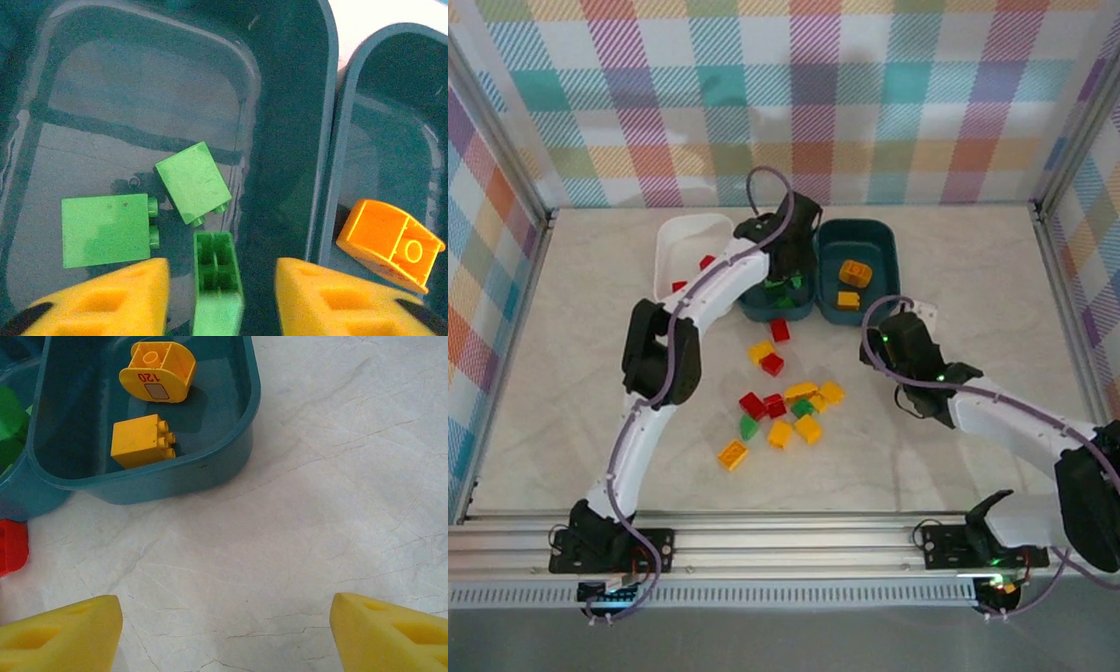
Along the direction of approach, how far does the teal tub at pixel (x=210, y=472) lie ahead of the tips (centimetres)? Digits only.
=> 10.9
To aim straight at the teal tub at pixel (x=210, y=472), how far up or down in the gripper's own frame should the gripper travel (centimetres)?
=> up: 1.0
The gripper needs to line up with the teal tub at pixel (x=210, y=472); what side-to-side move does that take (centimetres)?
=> left: 0.9
